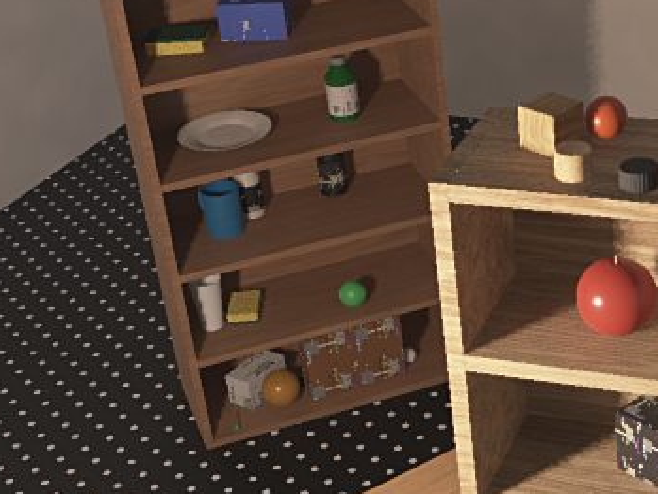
(1) What depth would a depth sensor at the camera report for the cap at pixel (640, 176)?
a. 1.27 m b. 2.19 m
Solution: a.
(2) Measure the straight-line distance from the ball at pixel (606, 117) to the cap at pixel (640, 176).
a. 0.05 m b. 0.11 m c. 0.03 m
Solution: b.
(3) Is the block at pixel (551, 123) in front of the spot at pixel (117, 57), as seen from the camera?
a. Yes b. No
Solution: a.
(4) Looking at this photo, what's the depth of the ball at pixel (606, 117)?
a. 1.36 m b. 0.62 m
Solution: a.
(5) is the spot at pixel (591, 208) more distant from the lens than the spot at pixel (483, 464)
a. No b. Yes
Solution: a.
(6) Quick one: depth of the spot at pixel (643, 255)?
a. 4.57 m b. 2.60 m c. 1.48 m
Solution: c.
(7) How much extra distance from the camera does the spot at pixel (542, 453) have compared with the spot at pixel (496, 183)?
a. 0.07 m b. 0.13 m c. 0.46 m d. 0.25 m
Solution: d.
